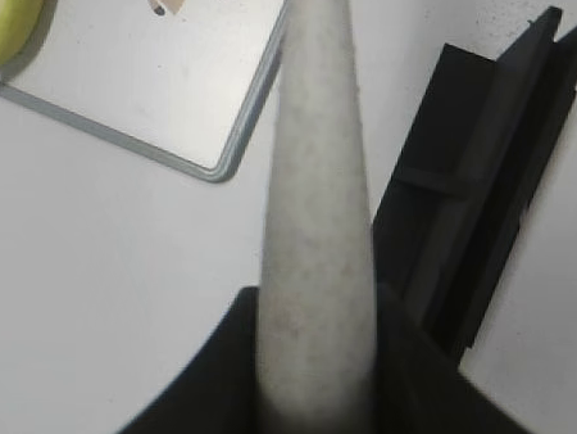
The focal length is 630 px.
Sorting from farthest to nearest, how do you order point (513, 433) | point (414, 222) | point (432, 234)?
point (414, 222) → point (432, 234) → point (513, 433)

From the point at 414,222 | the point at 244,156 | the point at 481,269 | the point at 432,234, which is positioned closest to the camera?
the point at 481,269

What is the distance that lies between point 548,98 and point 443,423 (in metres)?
0.193

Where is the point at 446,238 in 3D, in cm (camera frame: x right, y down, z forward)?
(6.6, 0.9, 25.9)

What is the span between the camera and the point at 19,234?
39.4 centimetres

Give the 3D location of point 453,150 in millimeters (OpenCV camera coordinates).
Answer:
(91, -37, 344)

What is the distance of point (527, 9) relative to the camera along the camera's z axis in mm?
344

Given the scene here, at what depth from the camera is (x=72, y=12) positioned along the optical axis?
1.236 feet

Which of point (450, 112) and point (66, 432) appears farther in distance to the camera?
point (66, 432)

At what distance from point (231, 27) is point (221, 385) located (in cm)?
31.0

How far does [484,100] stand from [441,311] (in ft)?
0.462

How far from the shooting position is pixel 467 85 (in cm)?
34.4

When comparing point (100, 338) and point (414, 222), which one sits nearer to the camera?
point (414, 222)

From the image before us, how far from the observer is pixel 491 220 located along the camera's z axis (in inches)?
9.29

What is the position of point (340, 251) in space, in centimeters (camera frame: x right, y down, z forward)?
(0.8, 0.5, 9.1)

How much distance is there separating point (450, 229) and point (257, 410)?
0.598 ft

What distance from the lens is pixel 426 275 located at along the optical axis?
0.905 ft

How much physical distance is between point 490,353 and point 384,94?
0.161 meters

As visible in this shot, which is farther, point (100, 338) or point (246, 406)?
point (100, 338)

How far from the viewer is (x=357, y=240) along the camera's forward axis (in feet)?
0.308

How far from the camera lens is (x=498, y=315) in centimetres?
35.5

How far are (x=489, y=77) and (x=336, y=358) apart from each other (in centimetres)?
29.1

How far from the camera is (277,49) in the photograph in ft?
1.181
